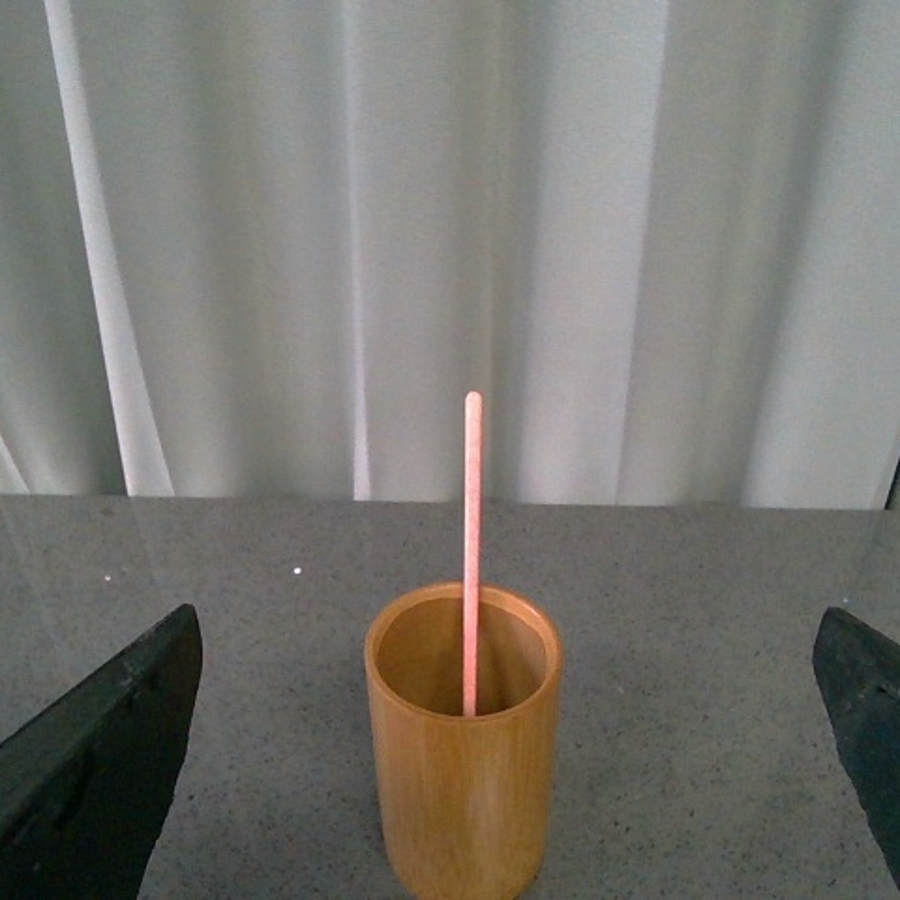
Along the line the hand is pointing, how far ahead of the fingertips does the cup at x=462, y=782 lie? Round it. Reply in plain English.

12 cm along the approach axis.

Using the camera on the wrist, should the hand be nudged up or down to point right at the cup at x=462, y=782? Reply in plain English.

Move the hand down.

